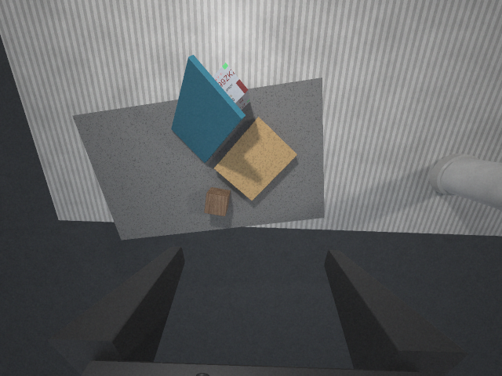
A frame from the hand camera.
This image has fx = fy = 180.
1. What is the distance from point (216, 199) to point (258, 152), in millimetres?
130
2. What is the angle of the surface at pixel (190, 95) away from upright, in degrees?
42
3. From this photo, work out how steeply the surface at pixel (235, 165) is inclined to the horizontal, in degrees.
0
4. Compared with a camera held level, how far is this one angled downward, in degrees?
73
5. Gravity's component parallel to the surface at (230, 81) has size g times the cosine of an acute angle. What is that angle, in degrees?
90
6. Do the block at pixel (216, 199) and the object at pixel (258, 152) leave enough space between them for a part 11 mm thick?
yes
